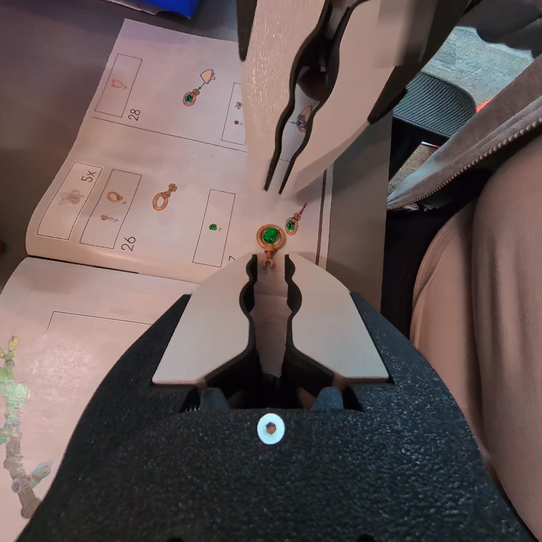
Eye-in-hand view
measured depth of the open paper instruction booklet near (164, 158): 0.155 meters
estimated depth of point (240, 527): 0.038 meters
further back: the small bright green stud near (270, 235) or point (361, 92): the small bright green stud near (270, 235)
estimated 3D distance, the small bright green stud near (270, 235) to the open paper instruction booklet near (164, 158): 0.090 meters
